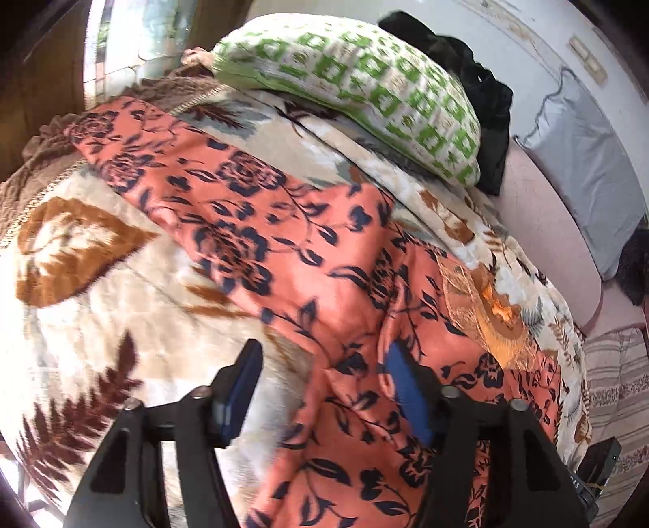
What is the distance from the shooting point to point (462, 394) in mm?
70

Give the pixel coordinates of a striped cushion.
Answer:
(616, 386)

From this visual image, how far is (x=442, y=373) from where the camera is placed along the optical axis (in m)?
0.185

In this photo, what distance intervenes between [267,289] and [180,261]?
2.83 inches

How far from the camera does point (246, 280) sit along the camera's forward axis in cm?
16.3

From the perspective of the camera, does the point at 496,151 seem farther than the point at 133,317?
Yes

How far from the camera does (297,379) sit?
0.151 meters

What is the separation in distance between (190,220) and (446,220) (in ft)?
1.160

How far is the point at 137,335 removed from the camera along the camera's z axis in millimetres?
127

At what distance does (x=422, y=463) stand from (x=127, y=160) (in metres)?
0.385

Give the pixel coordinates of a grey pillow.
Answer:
(588, 163)

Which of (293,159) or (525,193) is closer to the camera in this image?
(293,159)

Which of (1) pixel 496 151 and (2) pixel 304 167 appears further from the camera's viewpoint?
(1) pixel 496 151

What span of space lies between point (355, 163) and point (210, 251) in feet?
0.836

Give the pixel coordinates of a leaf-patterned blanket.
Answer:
[101,293]

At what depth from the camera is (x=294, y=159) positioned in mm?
289

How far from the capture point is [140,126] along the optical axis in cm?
19.9

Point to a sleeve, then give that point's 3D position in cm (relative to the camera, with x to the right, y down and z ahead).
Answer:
(162, 163), at (-15.7, -11.3, 18.5)

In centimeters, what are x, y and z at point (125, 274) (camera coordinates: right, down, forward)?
(-14.5, -0.3, 14.0)

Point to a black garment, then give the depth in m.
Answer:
[478, 94], 0.349 m

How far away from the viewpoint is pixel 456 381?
186 millimetres

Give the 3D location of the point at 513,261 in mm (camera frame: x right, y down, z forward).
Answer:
(422, -40, 435)

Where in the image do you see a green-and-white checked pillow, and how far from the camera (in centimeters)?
(365, 89), 29.0 centimeters
